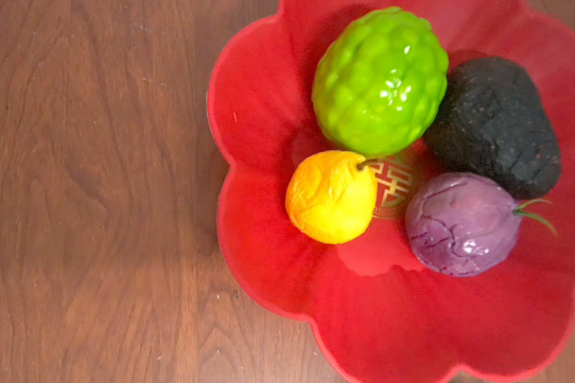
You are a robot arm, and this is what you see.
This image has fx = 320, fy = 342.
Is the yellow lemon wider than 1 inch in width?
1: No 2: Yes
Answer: 2
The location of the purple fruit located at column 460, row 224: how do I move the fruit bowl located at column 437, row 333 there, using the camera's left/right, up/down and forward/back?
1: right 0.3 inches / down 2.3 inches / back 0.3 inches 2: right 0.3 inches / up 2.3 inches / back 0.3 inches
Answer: 2
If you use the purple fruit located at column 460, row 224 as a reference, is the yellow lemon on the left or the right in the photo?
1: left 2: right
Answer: 1
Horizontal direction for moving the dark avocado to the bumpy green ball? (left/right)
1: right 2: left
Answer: 2
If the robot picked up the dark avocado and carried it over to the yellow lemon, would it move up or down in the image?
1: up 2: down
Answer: 2
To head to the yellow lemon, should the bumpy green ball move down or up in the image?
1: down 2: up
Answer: 1
